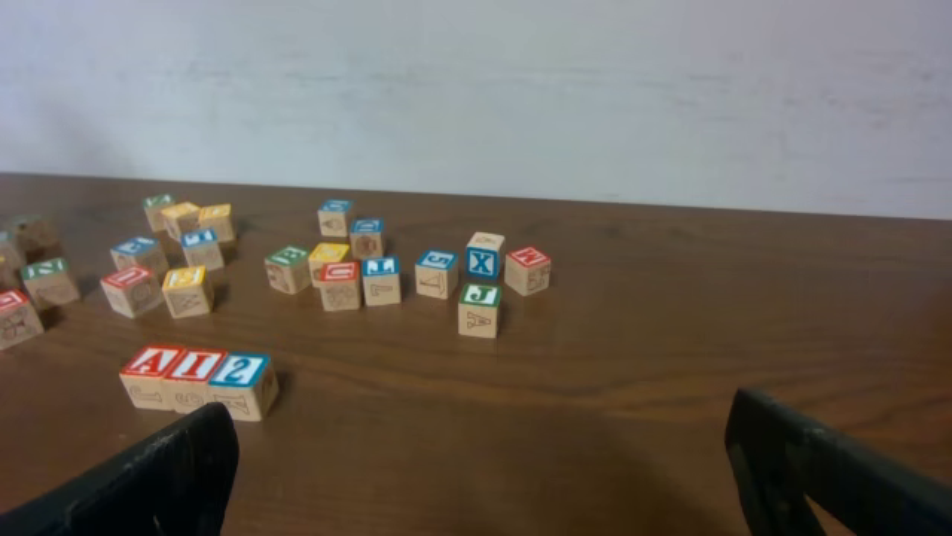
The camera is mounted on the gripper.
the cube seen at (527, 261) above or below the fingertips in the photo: Above.
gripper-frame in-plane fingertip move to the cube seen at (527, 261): 47 millimeters to the right, 101 millimeters down.
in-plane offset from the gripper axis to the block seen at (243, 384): 140 millimeters to the left, 116 millimeters down.
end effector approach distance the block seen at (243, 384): 163 millimeters.
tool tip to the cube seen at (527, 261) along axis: 317 millimeters.
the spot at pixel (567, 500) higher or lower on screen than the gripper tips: Lower.
